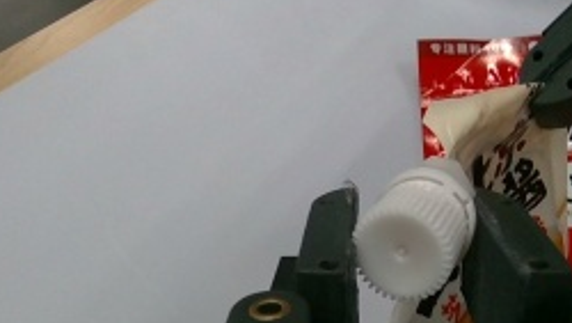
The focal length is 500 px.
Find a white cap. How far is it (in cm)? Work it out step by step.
Location: (417, 237)
Edge pixels: (373, 285), (466, 177)
Span in pixels = sqrt((466 - 373)^2 + (285 - 177)^2) = 143 px
True span: about 2.7 cm
Distance from the camera = focal length * true span / span in pixels = 500 * 2.7 / 143 = 9.4 cm
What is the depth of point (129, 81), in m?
0.36
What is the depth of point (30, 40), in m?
0.44
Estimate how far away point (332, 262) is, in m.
0.08
